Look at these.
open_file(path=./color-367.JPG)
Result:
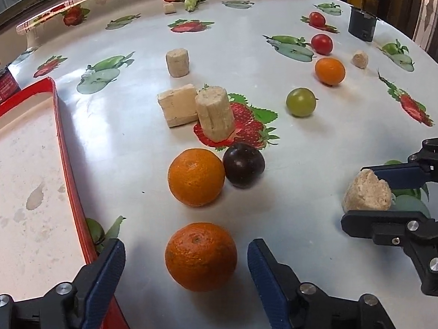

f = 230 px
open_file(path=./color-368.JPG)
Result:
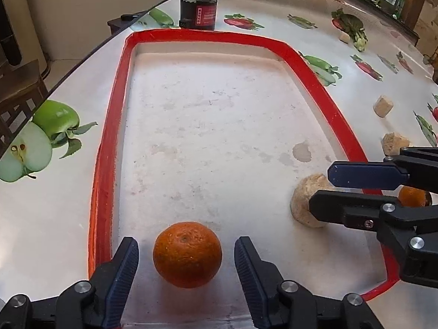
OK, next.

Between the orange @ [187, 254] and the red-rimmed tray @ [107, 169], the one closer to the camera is the orange.
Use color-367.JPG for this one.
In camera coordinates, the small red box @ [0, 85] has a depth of 10 inches.
